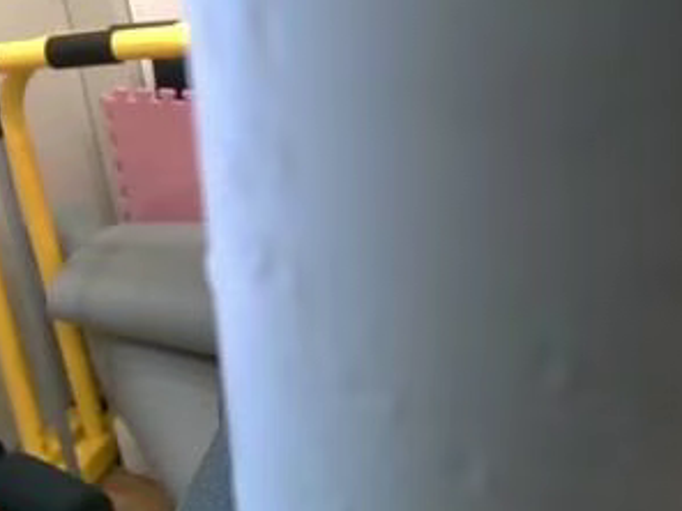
(1) Please tell me the depth of the point at 468,275 as seen from the camera. Answer in a sentence.
Solution: The camera is 4.9 cm from the point at 468,275.
(2) How much distance separates the camera from the point at 494,392? Tell me briefly.
Solution: Close to 5.1 cm.
(3) Find the depth of the point at 505,31. Tell me briefly.
Solution: Depth: 4.3 cm.
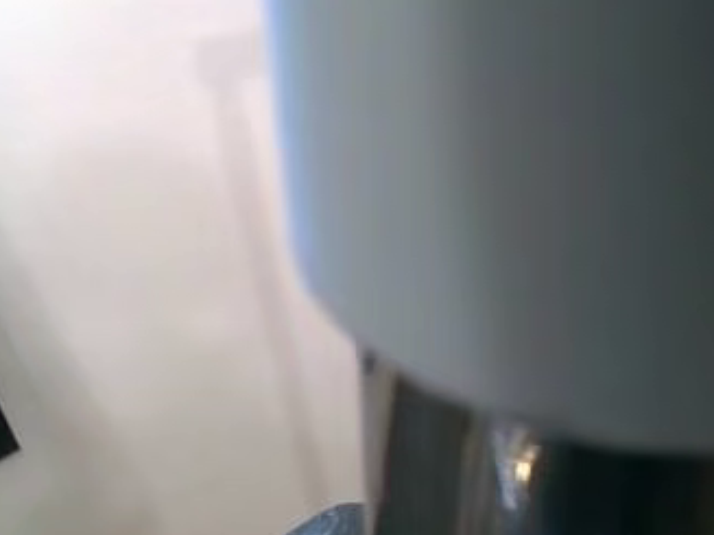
(4) Please tell me the depth of the point at 112,501 as seen from the camera. Answer in a sentence.
Solution: The camera is 90.6 cm from the point at 112,501.
(5) How much distance separates the camera from the point at 201,134? Tell me briefly.
Solution: Close to 67.3 cm.
(6) Find the depth of the point at 143,357. Tell me briefly.
Solution: Depth: 81.1 cm.
